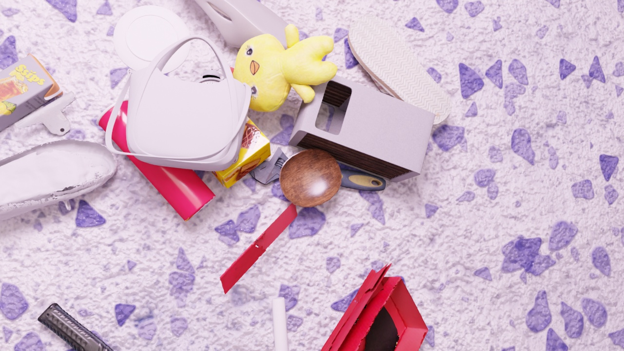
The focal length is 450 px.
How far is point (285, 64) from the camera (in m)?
0.718
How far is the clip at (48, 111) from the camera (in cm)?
75.5
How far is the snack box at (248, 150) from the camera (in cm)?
78.7
